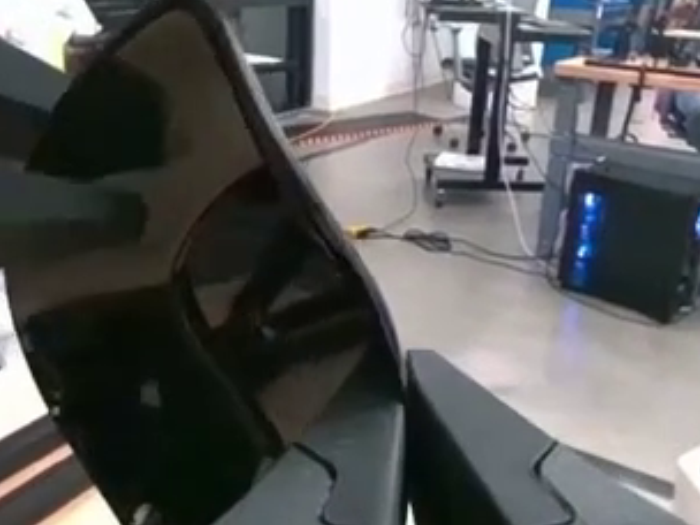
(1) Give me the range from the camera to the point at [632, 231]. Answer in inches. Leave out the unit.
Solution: 109.3
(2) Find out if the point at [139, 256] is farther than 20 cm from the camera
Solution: no
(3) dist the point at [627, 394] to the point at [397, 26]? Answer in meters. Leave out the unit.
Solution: 3.717
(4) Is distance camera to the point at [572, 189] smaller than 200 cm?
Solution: no
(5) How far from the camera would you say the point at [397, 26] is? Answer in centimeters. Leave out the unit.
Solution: 532.4
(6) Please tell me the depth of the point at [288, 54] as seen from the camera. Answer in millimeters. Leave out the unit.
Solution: 5231
